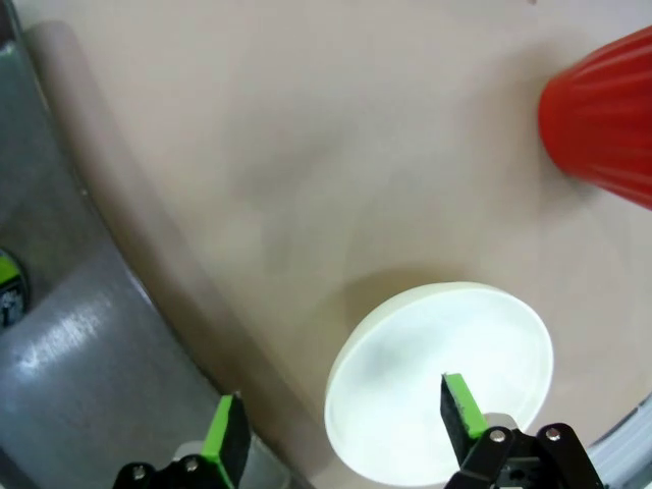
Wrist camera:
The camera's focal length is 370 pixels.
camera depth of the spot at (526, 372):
150 millimeters.
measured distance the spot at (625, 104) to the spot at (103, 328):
268 millimeters.
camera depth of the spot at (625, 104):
95 millimeters.
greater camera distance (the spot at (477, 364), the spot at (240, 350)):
The spot at (240, 350).
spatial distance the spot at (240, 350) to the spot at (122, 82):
156 millimeters.
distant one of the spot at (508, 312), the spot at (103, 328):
The spot at (103, 328).
